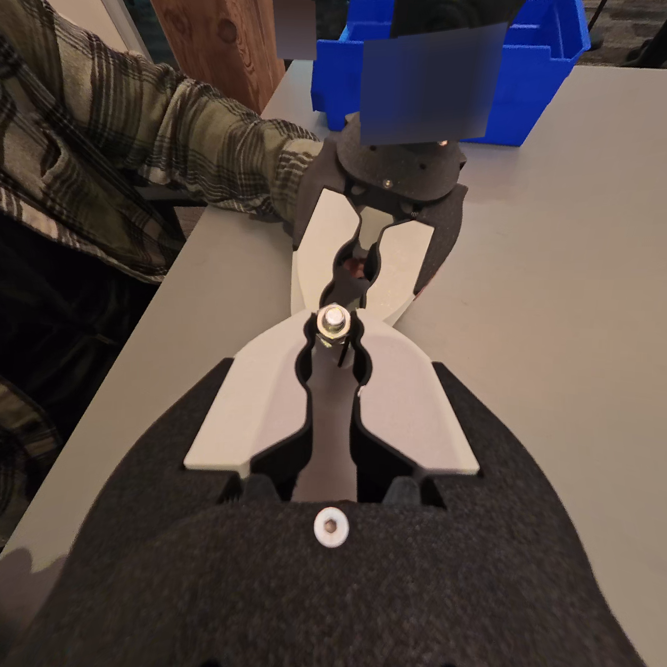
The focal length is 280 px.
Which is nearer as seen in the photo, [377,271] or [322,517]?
[322,517]

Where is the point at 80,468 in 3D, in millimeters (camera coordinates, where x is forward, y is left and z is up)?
(237, 214, -114)

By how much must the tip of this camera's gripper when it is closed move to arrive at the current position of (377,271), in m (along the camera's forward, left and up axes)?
(0.010, -0.024, 0.025)

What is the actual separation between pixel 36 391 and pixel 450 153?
16.39 inches

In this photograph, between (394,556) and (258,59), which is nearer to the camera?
(394,556)

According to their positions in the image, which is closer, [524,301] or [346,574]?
[346,574]

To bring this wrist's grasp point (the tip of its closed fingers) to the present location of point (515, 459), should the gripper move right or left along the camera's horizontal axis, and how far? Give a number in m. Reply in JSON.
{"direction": "right", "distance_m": 0.042}

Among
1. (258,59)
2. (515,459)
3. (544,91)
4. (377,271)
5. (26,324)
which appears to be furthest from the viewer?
(258,59)

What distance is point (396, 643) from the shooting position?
3.8 cm

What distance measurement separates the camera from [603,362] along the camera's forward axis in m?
0.25

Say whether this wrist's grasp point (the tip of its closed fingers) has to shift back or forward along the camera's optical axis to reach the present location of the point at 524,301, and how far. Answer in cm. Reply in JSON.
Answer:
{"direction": "forward", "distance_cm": 13.3}

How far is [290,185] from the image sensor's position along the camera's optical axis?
10.76 inches

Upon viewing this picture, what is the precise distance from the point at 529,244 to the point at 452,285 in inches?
4.07

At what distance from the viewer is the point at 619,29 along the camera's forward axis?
1.97m

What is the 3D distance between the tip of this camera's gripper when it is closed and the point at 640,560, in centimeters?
26.7

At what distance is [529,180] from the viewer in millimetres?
347

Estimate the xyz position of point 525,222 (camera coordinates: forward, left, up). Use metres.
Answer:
(0.319, -0.219, 0.127)

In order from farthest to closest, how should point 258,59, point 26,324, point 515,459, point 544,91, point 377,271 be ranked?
point 258,59, point 544,91, point 26,324, point 377,271, point 515,459

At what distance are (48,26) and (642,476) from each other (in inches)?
24.30

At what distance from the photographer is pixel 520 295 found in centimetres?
28.0

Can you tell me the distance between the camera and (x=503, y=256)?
30.1cm

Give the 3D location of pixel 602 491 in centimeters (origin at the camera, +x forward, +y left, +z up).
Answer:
(20.7, -19.9, -11.7)

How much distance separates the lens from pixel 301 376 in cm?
9.6

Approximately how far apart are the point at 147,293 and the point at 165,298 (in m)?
0.10

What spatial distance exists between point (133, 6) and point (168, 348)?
12.278 feet

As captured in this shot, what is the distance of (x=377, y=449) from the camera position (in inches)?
2.67

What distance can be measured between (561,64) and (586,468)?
0.39 meters
